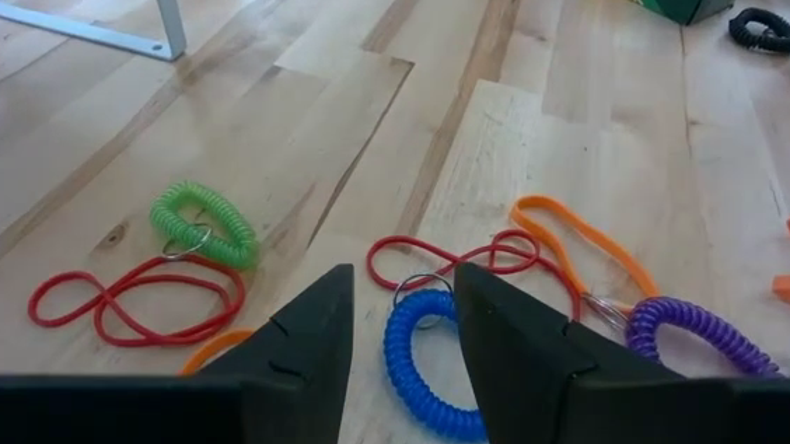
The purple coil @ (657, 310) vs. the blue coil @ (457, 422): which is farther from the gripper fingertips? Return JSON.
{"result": "purple coil"}
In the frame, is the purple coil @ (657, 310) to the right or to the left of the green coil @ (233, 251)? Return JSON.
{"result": "right"}
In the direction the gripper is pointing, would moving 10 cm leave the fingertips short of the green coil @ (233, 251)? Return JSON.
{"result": false}
